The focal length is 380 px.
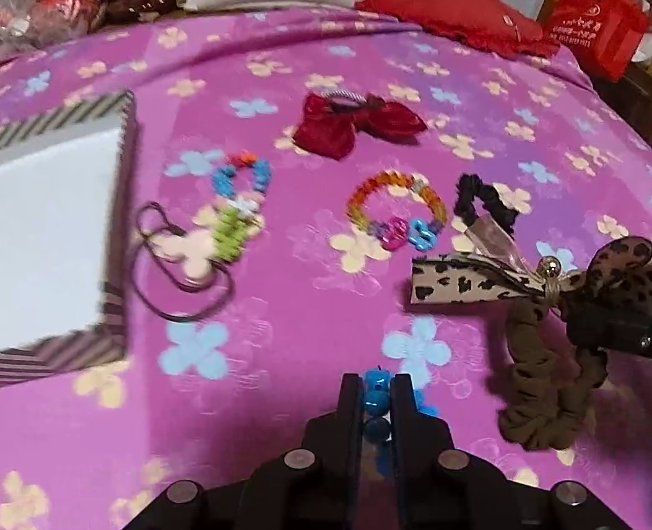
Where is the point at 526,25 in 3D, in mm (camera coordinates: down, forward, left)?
(-499, 579, -381)

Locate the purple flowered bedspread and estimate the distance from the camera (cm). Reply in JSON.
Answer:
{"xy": [286, 319], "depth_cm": 19.6}

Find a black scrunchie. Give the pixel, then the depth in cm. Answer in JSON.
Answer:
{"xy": [487, 197], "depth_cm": 26.7}

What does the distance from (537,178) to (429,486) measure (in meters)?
0.33

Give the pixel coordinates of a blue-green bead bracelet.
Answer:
[236,207]

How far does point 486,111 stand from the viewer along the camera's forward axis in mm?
386

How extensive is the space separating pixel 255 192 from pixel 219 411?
5.71 inches

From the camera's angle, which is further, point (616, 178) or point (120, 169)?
point (616, 178)

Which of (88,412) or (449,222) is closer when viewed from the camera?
(88,412)

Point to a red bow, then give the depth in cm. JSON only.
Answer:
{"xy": [357, 124], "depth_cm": 30.3}

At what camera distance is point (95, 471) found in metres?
0.13

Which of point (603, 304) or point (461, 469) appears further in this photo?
point (603, 304)

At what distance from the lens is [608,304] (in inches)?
5.42

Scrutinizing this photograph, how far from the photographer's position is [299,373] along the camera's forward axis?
178 millimetres

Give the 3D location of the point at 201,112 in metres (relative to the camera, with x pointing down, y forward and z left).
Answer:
(-0.139, 0.318, 0.117)

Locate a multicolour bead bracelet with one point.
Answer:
[397, 210]

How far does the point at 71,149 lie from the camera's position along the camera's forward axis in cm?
26.7

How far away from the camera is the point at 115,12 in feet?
1.98

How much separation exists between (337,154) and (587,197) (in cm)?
25.0

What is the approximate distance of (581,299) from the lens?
0.489ft

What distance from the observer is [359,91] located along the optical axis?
37.1 cm

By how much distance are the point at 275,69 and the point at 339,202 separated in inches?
9.22

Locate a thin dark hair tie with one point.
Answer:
[181, 275]
